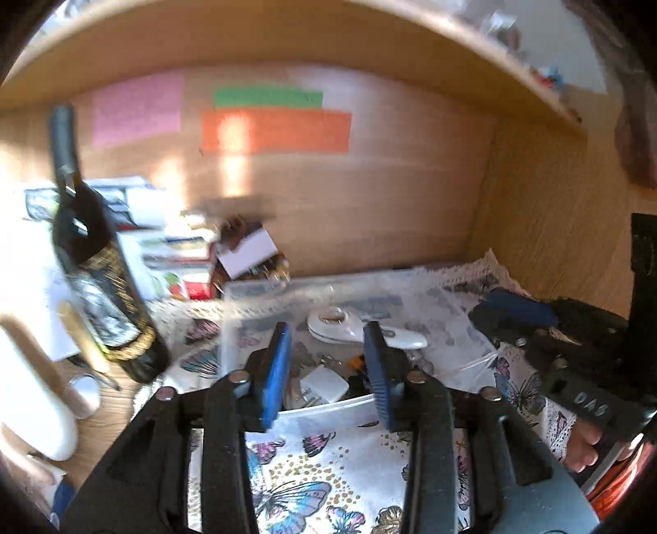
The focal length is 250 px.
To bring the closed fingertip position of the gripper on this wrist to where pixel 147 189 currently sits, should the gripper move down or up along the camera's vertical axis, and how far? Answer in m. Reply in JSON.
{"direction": "up", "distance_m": 0.105}

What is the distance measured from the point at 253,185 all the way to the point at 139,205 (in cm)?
17.3

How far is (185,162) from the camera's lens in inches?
10.98

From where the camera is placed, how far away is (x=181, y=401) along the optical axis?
6.5 centimetres

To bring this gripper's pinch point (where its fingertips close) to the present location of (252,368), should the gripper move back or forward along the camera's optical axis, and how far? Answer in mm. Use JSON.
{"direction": "back", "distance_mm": 44}

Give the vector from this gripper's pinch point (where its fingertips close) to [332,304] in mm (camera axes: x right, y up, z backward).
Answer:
(6, -21, -229)

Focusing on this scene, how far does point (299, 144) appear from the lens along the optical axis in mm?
319

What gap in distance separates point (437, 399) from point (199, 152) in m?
0.353

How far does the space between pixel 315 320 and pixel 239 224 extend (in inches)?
5.94

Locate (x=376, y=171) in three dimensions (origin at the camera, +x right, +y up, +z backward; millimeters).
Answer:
(75, 149, -374)

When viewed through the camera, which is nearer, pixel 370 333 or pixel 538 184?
pixel 370 333

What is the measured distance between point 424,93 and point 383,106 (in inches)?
3.22

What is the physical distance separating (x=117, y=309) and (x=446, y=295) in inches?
18.03

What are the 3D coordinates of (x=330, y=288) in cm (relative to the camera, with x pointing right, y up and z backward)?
(0.2, -3.3, -36.5)

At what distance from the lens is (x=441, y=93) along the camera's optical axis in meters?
0.311

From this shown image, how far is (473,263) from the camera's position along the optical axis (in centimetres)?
45.9

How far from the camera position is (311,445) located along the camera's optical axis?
186 millimetres

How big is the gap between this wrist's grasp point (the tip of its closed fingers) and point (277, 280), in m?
0.161

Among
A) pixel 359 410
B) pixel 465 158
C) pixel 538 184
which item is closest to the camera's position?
pixel 359 410

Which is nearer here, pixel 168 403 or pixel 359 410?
pixel 168 403

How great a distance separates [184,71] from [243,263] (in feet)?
0.890

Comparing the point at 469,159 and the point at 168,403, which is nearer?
the point at 168,403

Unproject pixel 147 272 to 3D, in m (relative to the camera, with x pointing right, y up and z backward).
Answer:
(-0.190, -0.008, -0.214)

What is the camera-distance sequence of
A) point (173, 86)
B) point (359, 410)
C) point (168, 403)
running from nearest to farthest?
point (168, 403) < point (359, 410) < point (173, 86)

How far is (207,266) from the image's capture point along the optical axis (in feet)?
0.857

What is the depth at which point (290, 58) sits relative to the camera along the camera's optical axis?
0.724 feet

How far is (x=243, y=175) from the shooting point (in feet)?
1.040
